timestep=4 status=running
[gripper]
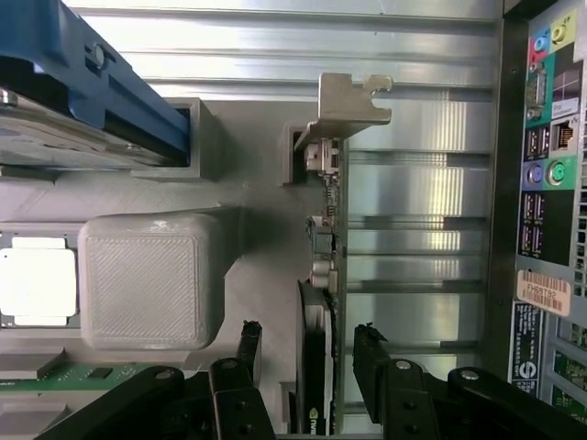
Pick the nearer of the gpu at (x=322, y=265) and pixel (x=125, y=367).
the gpu at (x=322, y=265)
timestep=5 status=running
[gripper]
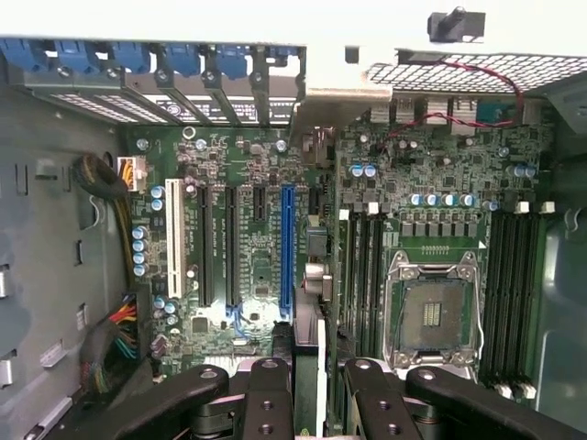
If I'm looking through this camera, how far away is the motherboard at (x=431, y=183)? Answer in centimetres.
27.5 cm
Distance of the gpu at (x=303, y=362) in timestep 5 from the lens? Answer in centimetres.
12.5 cm
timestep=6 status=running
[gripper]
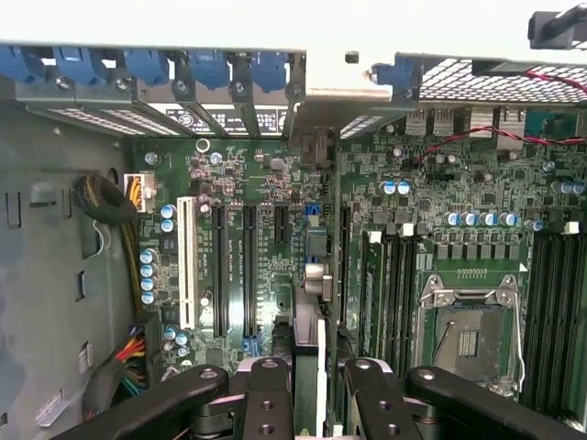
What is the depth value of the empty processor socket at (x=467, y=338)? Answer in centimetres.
26.0 cm
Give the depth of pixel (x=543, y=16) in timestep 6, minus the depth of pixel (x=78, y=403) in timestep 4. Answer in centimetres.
-12.5 cm
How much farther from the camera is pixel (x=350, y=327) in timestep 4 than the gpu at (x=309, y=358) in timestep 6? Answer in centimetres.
10.1 cm
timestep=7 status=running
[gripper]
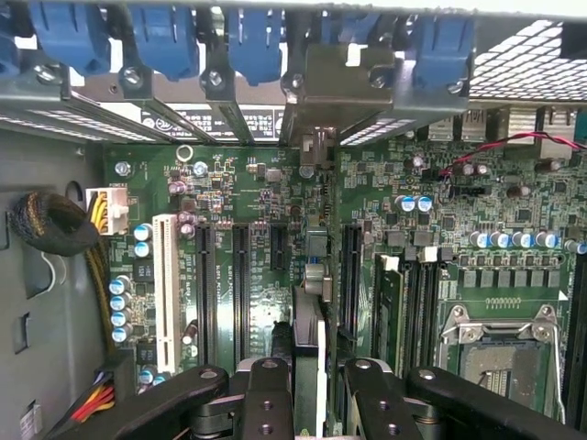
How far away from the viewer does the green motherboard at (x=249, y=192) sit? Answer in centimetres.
20.1 cm
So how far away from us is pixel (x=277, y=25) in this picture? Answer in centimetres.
7.7 cm
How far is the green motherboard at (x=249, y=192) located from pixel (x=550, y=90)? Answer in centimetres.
14.7 cm
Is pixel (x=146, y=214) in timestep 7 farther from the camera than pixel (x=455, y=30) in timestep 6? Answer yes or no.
yes
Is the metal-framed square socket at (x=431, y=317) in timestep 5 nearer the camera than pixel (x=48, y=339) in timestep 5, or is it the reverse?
pixel (x=48, y=339) in timestep 5
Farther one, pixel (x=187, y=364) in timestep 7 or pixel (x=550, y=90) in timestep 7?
pixel (x=187, y=364) in timestep 7
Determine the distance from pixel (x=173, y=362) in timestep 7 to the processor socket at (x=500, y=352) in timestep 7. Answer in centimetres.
19.3 cm
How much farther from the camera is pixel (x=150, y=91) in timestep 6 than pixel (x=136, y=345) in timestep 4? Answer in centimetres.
5.4 cm
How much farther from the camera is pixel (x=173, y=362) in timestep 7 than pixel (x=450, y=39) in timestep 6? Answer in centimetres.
10.6 cm
